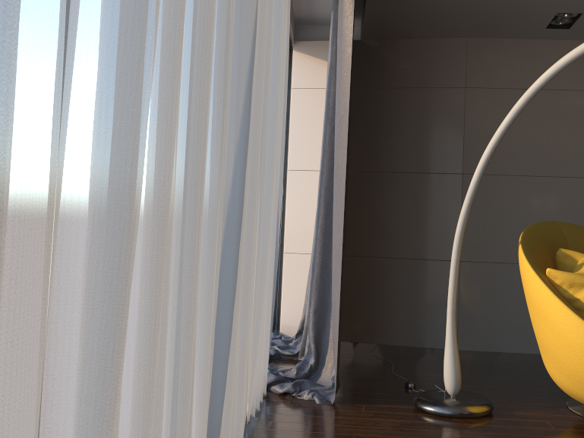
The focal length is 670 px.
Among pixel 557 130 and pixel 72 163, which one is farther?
pixel 557 130

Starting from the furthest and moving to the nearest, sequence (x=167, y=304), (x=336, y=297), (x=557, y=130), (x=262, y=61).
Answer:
1. (x=557, y=130)
2. (x=336, y=297)
3. (x=262, y=61)
4. (x=167, y=304)

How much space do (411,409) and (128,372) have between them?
257 centimetres

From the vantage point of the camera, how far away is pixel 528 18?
4691 millimetres

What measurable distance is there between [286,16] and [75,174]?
9.65 feet

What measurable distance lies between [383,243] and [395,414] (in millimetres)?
2258

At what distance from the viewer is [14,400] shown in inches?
26.4

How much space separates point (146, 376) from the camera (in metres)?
1.07

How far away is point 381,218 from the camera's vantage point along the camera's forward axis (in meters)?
5.40

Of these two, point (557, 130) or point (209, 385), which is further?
point (557, 130)

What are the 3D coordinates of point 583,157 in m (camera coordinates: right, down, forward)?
(2.30, -0.48, 5.08)

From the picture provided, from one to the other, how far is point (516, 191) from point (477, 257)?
2.00 feet

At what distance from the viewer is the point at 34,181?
0.68 metres

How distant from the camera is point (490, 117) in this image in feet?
17.0

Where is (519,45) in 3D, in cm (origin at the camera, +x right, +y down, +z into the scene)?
(182, -139, 517)

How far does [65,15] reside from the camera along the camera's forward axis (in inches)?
28.4

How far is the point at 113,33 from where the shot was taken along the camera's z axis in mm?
860

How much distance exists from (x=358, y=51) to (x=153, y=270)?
473 cm

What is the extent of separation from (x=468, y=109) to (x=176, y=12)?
4440 millimetres

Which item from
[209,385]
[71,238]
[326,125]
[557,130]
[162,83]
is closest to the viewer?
[71,238]

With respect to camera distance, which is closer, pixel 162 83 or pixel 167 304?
pixel 162 83

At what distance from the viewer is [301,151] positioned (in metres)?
5.63

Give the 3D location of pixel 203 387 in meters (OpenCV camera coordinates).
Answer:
(-0.21, 0.40, 1.62)
